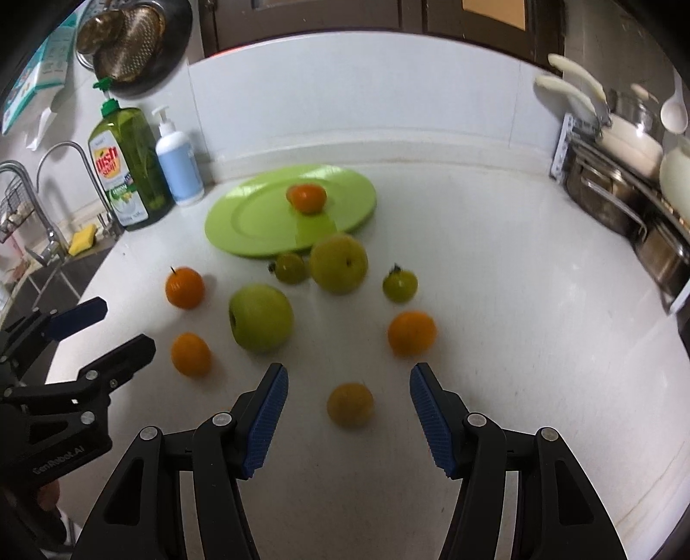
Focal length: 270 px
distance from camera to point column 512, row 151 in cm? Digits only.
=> 40.4
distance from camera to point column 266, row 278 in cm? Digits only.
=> 25.1
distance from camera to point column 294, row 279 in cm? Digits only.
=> 23.5
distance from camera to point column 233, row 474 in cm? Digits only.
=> 5.6
